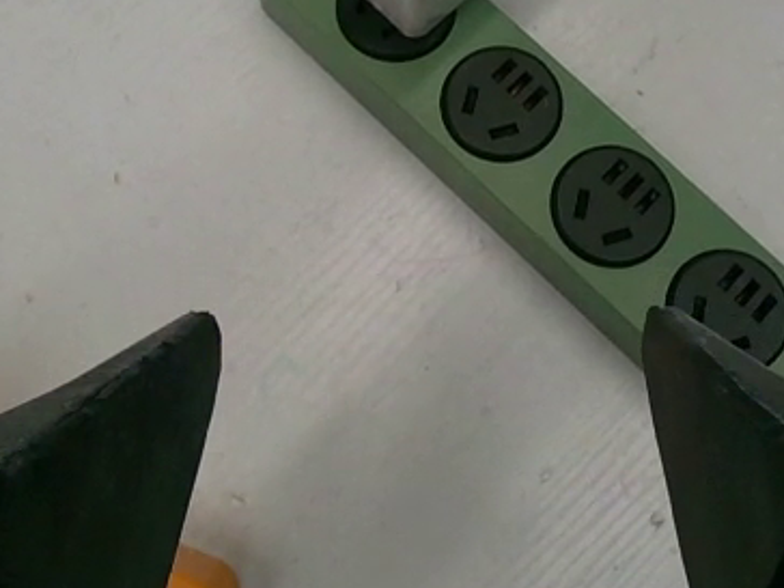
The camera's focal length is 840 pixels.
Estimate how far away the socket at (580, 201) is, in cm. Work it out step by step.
Physical span: about 5.1 cm
Edge pixels: (528, 260), (640, 136)
Span in pixels = sqrt((640 - 528)^2 + (260 - 136)^2) = 167 px
Depth = focal length * physical span / span in pixels = 840 * 5.1 / 167 = 25.7 cm
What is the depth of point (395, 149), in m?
0.276
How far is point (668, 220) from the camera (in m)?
0.244
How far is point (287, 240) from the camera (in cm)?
26.5
